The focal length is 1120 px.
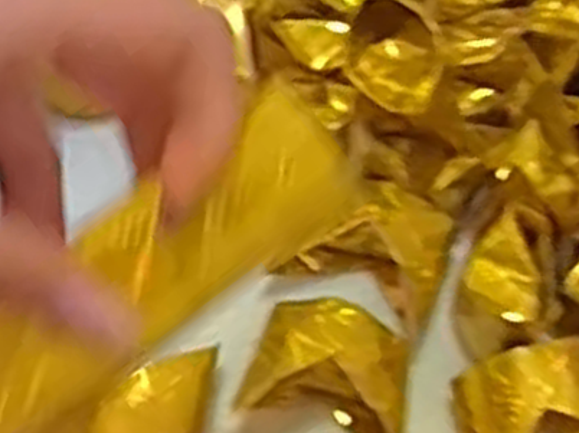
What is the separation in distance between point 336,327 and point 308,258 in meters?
0.047

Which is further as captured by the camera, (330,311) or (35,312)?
(330,311)

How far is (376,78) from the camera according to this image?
0.395 meters

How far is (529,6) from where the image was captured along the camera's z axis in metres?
0.448

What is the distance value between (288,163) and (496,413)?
0.487 ft

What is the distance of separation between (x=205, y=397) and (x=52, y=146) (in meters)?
0.132

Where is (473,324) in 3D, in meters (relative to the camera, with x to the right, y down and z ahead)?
(0.063, 0.037, 0.395)

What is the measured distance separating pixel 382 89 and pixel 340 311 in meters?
0.083

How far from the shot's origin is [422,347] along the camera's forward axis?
0.388 meters

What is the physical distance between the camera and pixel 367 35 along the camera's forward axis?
1.288ft

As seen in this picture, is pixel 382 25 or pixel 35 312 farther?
pixel 382 25

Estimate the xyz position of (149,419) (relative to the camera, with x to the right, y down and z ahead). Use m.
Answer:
(-0.042, 0.061, 0.337)

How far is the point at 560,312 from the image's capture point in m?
0.389

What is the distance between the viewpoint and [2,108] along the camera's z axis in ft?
0.780

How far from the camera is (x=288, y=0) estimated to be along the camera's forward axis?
1.437ft

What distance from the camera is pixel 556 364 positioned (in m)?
0.356

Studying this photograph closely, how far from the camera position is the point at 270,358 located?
35.5cm

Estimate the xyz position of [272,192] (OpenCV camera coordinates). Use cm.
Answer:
(-0.4, -0.5, 24.5)

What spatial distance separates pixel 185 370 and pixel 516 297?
0.379ft
